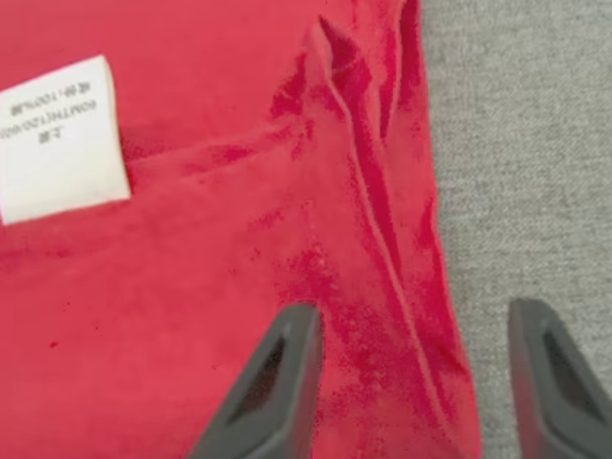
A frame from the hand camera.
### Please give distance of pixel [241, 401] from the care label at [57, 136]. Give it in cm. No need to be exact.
9 cm or so.

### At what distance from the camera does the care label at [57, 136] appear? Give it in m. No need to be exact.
Close to 0.16 m.

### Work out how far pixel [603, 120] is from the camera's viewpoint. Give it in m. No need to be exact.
Roughly 0.15 m.

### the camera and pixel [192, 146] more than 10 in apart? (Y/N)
N.

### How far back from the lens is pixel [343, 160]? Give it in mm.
Looks like 148 mm.

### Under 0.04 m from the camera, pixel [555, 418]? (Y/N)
N.

